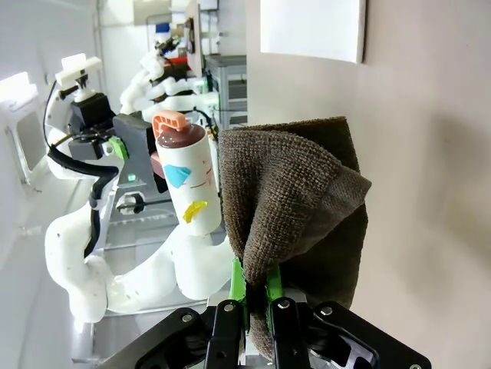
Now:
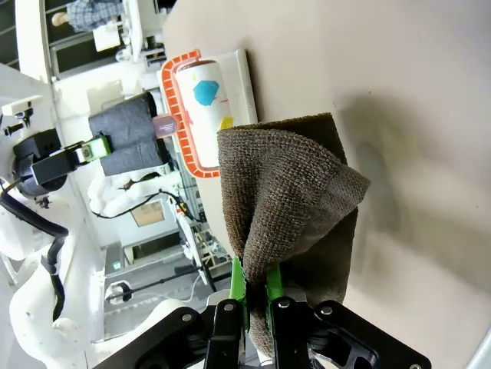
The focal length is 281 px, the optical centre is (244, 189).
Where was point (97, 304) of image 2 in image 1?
[104, 212]
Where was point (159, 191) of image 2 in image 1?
[194, 108]
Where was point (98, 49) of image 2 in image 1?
out of view
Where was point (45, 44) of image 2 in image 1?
out of view
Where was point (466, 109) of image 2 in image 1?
out of view
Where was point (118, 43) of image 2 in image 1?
out of view
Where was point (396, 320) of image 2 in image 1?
[466, 280]
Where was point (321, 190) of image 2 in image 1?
moved
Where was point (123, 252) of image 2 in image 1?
hidden
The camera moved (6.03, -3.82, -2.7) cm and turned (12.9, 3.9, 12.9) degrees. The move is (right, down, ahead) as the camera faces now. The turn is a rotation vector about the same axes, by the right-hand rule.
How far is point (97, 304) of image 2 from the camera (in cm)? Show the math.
Same point in image 1: (104, 212)
Lens distortion: too large to triangulate
Depth by eye ≈ 377.5 cm
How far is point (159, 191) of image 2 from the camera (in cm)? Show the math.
Same point in image 1: (194, 108)
Lens distortion: small
Without the rotation = (194, 108) rotated by (-12.9, -3.9, -12.9) degrees = (166, 187)
Parallax in x = 166 − 159 = 7 px, too small to triangulate
Depth by eye ≈ 204.8 cm
